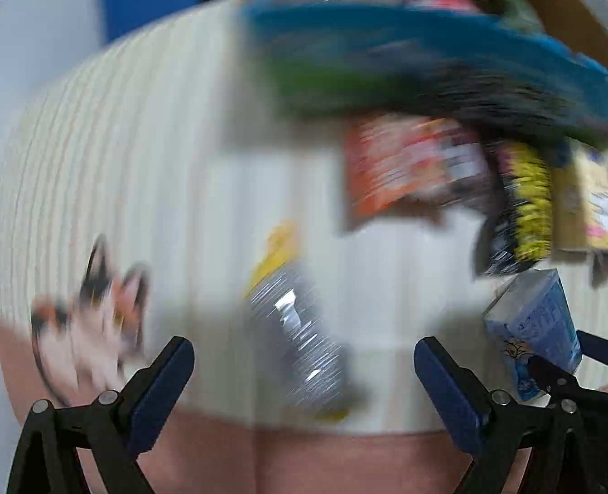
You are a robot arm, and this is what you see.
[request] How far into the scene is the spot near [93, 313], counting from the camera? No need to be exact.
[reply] It's 20 cm away.
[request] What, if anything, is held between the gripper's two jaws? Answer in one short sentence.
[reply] The gripper isn't holding anything.
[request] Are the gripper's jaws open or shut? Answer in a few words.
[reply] They are open.
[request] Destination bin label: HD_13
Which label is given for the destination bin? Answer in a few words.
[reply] HD_13
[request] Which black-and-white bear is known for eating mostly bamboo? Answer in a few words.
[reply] The giant panda
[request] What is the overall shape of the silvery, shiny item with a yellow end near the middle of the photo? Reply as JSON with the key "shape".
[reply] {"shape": "elongated"}
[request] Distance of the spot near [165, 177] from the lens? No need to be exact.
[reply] Roughly 20 cm from the viewpoint.
